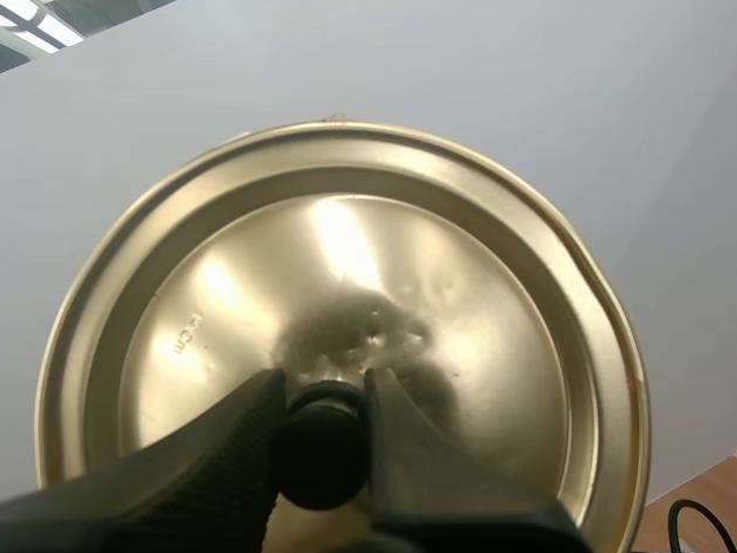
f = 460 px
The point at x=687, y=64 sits 49.5 cm from the camera.
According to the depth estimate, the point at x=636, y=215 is 52.8 cm from the camera.
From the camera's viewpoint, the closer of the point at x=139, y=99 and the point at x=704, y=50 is the point at x=139, y=99.
